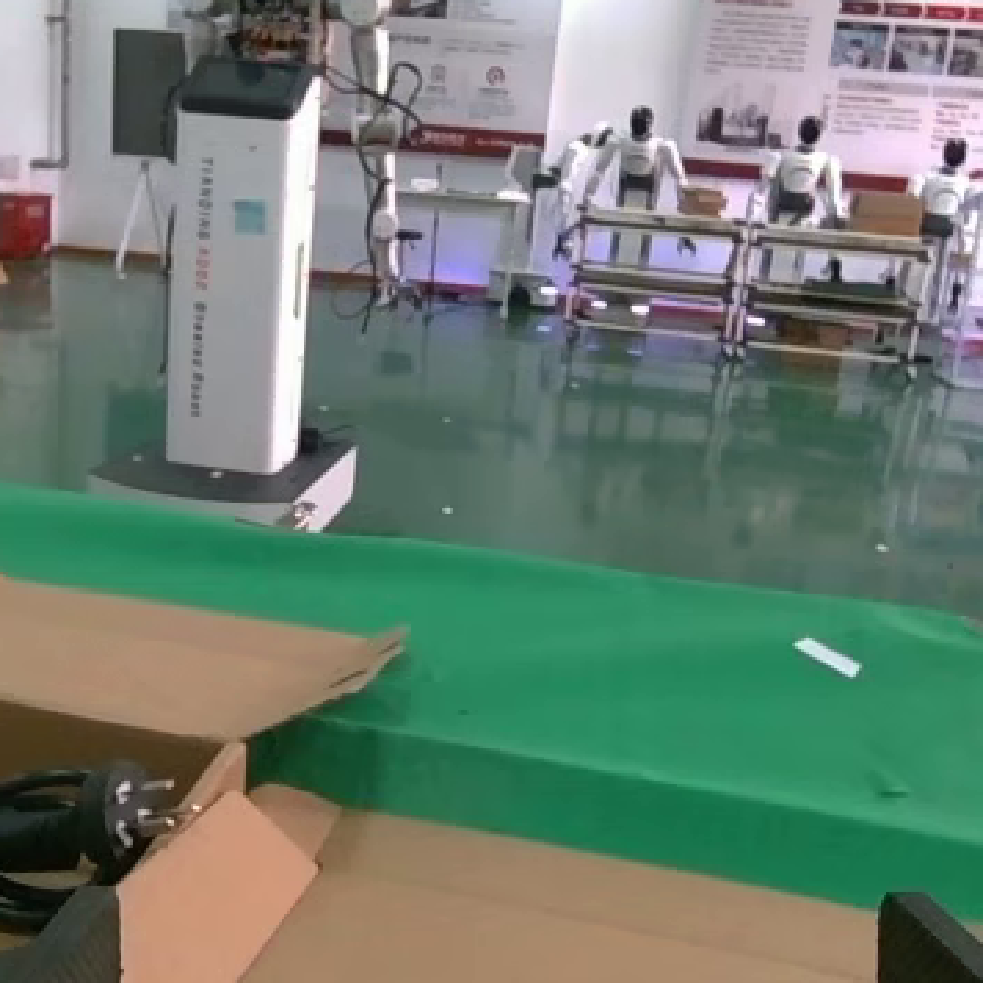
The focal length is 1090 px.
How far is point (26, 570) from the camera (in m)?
0.732
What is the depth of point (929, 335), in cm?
585.5
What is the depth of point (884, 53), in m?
5.985
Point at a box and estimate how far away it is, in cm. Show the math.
Location: (882, 213)
Opposite edges: (850, 209), (921, 218)
Apparent size = √((921 - 850)² + (218 - 209)²) = 72 px
Actual size ≈ 36.5 cm
Distance = focal length × actual size / apparent size = 1090 × 36.5 / 72 = 552.6 cm
